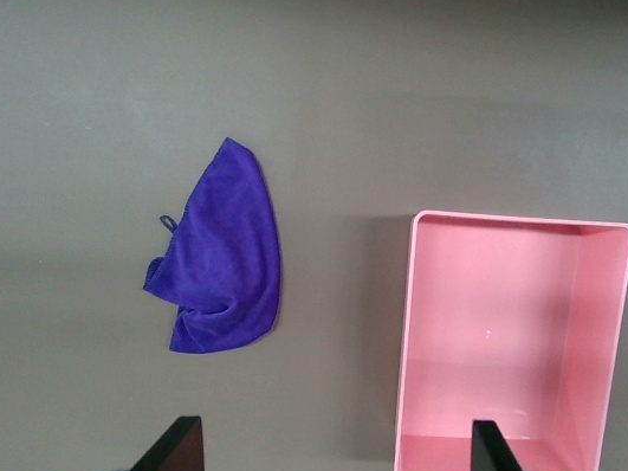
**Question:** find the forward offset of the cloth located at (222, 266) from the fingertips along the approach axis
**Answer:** Roughly 0.405 metres.

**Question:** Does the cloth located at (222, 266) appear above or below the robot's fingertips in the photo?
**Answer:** Above.

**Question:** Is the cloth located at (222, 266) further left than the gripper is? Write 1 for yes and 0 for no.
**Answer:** 1

